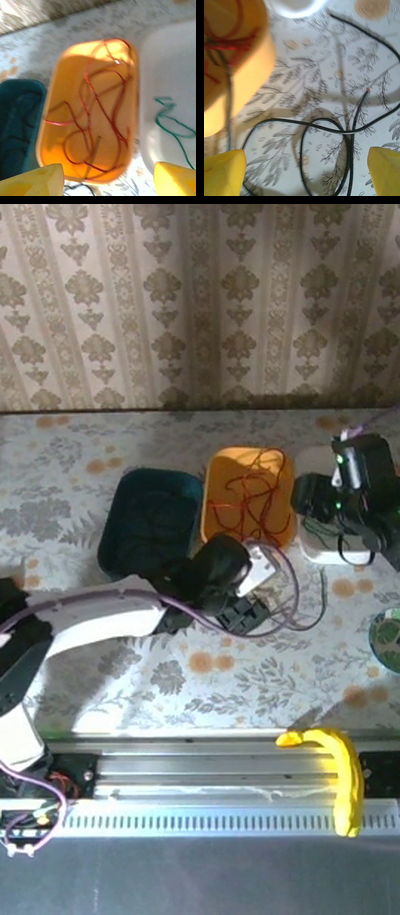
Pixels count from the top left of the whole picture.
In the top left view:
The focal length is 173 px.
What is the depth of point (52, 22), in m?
0.49
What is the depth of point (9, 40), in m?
0.54
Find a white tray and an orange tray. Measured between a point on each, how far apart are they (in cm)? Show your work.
White tray: at (176, 57), depth ≈ 32.2 cm
Orange tray: at (59, 79), depth ≈ 33.7 cm
Gap in the image plane ≈ 22.7 cm
Depth gap = 33.7 - 32.2 = 1.5 cm
Total distance = √(gap in the image plane² + depth gap²) = √(22.7² + 1.5²) = 22.7 cm
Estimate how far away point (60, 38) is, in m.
0.46
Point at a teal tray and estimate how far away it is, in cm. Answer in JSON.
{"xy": [4, 128], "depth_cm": 40.5}
